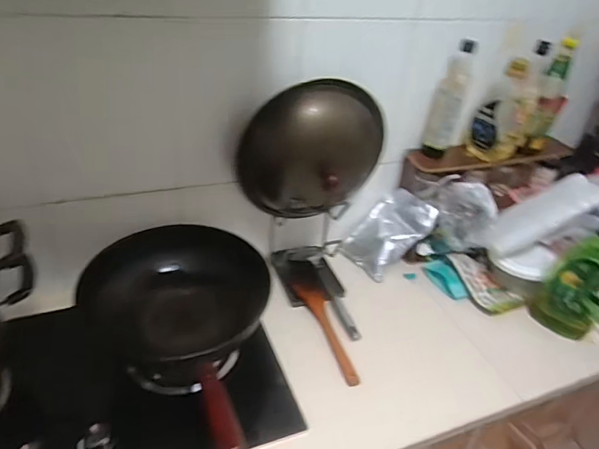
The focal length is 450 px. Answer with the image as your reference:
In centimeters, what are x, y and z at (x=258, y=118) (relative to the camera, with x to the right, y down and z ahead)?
(-8.0, -20.6, 87.6)

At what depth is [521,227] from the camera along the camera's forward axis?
1136 millimetres

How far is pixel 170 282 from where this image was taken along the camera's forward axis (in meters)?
0.854

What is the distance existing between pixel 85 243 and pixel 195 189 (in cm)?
25.1

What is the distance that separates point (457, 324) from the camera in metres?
1.006

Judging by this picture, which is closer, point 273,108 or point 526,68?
point 273,108

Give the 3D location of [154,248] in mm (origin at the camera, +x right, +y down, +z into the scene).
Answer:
(-273, 45, 846)

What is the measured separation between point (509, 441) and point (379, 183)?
3.232 ft

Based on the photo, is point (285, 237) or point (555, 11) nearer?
point (285, 237)

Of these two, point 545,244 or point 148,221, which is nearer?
point 148,221

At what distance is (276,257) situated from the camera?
1107mm

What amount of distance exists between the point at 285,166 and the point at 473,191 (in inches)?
19.37

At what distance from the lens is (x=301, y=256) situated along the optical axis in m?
1.050

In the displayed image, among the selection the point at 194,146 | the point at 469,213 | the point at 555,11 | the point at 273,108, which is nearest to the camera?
the point at 273,108

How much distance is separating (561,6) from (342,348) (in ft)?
3.897

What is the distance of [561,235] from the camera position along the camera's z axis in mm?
1136

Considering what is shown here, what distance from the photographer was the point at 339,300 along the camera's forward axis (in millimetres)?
1008

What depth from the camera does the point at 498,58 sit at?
101.1 cm

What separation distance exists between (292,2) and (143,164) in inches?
17.10

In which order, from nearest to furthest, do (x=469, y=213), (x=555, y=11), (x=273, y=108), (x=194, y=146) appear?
(x=273, y=108)
(x=194, y=146)
(x=469, y=213)
(x=555, y=11)

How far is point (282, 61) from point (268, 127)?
0.435ft

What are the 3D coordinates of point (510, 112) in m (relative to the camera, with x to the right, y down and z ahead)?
(0.500, -0.264, 1.063)

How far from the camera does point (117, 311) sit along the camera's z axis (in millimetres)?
815
